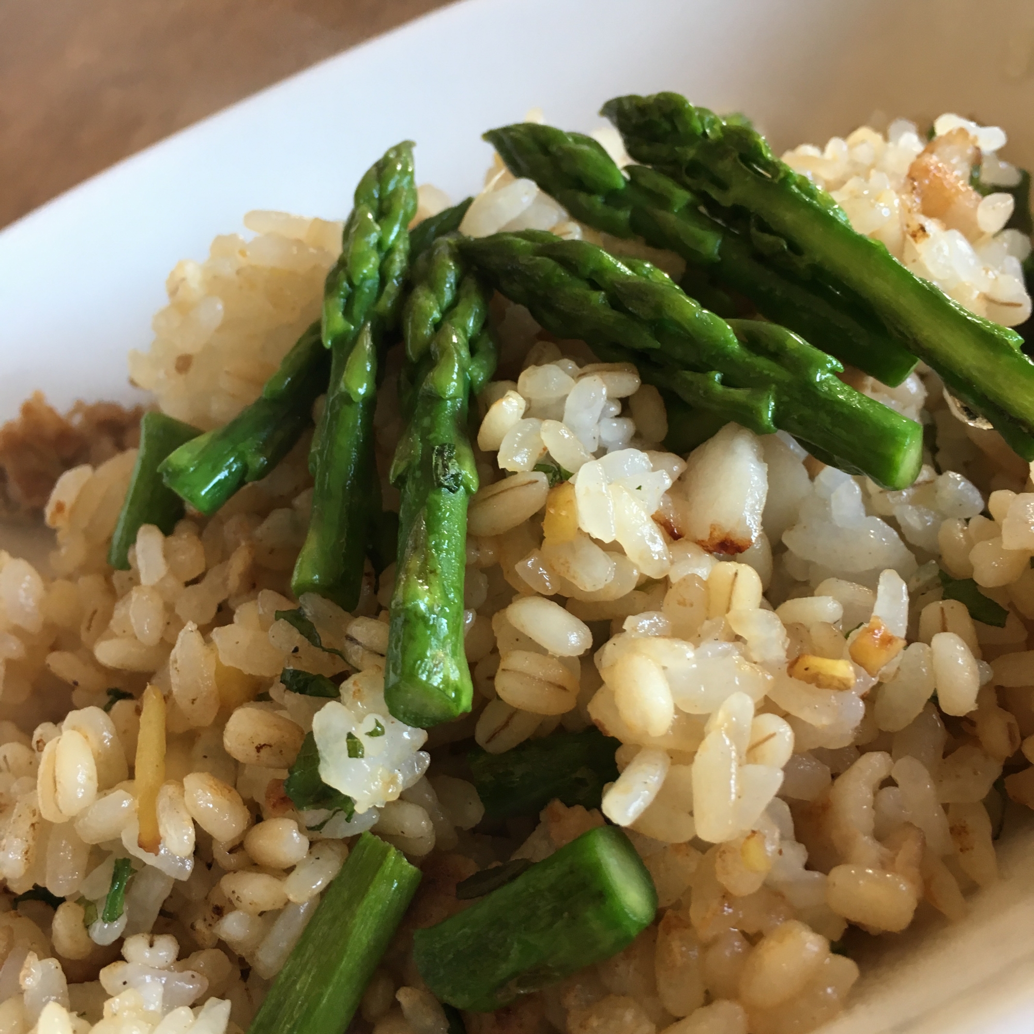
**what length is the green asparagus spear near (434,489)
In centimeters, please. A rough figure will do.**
5 cm

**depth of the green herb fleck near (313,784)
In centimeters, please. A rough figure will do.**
14 cm

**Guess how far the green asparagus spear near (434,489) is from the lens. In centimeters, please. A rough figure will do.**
14 cm

